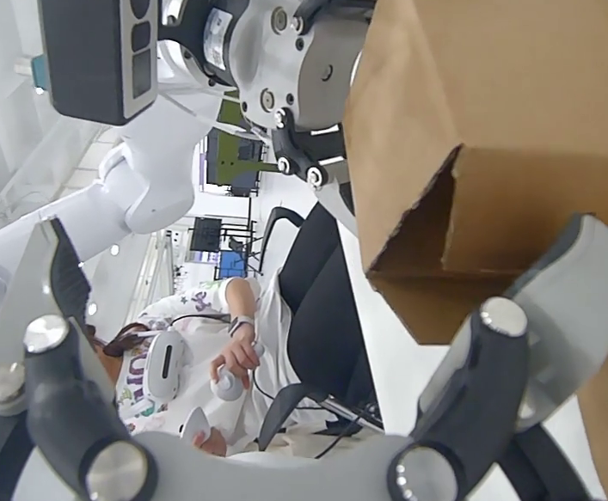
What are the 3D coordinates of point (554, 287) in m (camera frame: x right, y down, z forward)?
(0.047, 0.007, 0.078)

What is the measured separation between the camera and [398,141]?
0.386 ft

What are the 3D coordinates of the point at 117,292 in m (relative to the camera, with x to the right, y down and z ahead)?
(-2.433, 0.526, 5.337)

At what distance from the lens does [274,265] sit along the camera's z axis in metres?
1.085

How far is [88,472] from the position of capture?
6.0 centimetres

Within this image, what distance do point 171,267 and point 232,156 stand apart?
5.111 m

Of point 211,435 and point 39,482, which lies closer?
point 39,482

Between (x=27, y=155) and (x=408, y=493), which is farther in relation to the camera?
(x=27, y=155)

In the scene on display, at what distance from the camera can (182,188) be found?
52.6 centimetres

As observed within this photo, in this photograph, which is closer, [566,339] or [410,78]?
[566,339]

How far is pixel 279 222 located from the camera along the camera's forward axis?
111.1 centimetres

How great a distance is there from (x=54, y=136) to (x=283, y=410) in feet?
20.335

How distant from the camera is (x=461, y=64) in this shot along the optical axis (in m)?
0.098

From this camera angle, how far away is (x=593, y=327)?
75 mm

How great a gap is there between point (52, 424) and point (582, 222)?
4.18 inches

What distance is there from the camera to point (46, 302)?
87mm

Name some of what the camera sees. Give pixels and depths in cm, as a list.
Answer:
- brown carton (525, 100): 9.4 cm

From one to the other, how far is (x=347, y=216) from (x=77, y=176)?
6667 millimetres
